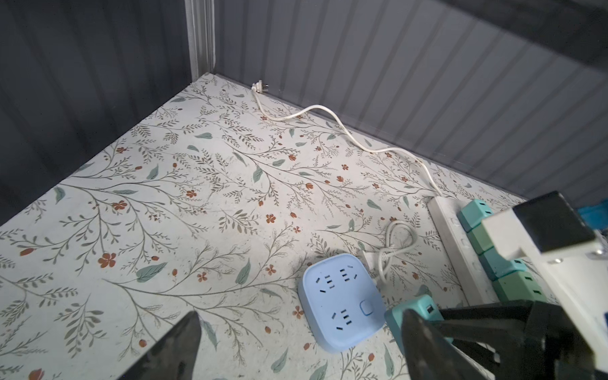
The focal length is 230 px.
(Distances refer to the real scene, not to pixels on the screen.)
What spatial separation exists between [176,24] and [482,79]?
0.67 metres

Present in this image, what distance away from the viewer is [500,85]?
501mm

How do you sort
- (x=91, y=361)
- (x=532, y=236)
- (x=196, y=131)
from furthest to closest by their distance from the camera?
(x=196, y=131) → (x=91, y=361) → (x=532, y=236)

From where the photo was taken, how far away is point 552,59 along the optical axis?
0.45 m

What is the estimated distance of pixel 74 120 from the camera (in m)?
0.34

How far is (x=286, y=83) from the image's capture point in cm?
60.7

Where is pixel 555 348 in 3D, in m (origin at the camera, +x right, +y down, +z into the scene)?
(0.155, 0.091, 0.140)

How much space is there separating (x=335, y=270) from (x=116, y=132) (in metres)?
0.46

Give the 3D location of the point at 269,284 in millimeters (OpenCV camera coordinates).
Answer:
(-46, 118, 301)

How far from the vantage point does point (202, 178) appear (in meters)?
0.38

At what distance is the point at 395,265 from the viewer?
373 millimetres

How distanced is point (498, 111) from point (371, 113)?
281 mm

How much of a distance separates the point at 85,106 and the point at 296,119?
38.6 cm

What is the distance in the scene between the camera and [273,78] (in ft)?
1.99

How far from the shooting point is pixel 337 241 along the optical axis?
0.37 meters

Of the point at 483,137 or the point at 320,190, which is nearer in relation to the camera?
the point at 320,190

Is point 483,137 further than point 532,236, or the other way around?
point 483,137

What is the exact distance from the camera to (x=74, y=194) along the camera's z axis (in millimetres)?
302

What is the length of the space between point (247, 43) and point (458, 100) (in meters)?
0.52

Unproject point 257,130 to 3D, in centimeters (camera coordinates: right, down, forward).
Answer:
(-10.1, -12.0, 49.1)

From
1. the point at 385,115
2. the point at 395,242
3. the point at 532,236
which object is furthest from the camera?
the point at 385,115

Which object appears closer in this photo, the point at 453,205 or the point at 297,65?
the point at 453,205

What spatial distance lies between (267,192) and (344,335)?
0.23 meters
